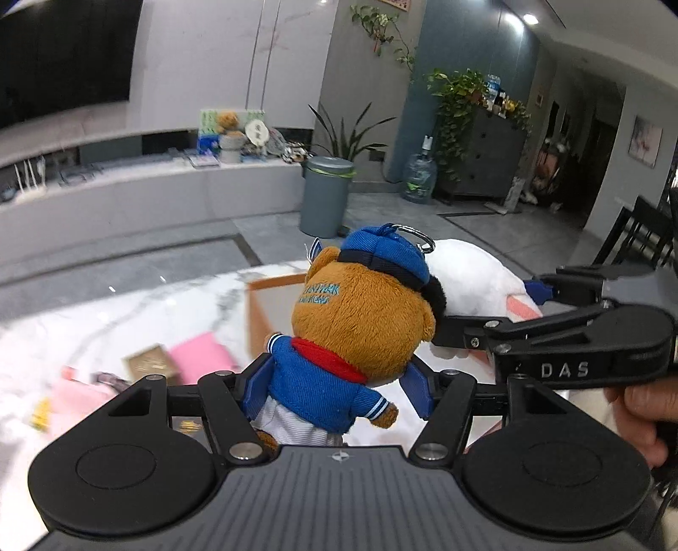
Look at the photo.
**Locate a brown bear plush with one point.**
[360, 322]

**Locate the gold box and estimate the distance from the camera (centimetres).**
[148, 363], 32 centimeters

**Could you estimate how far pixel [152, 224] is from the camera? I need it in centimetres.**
144 centimeters

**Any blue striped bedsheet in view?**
Nope

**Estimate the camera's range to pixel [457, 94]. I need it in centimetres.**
212 centimeters

